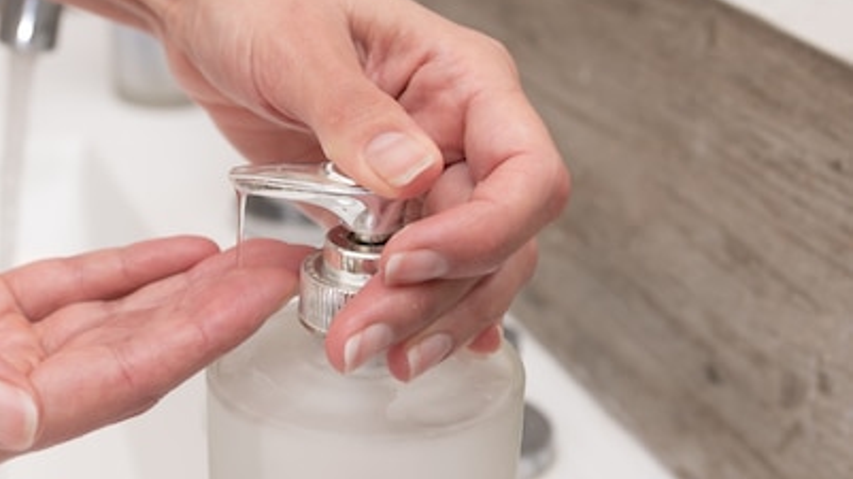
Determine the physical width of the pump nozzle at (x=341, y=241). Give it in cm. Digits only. 3.4
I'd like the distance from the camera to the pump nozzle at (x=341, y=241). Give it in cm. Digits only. 57.8
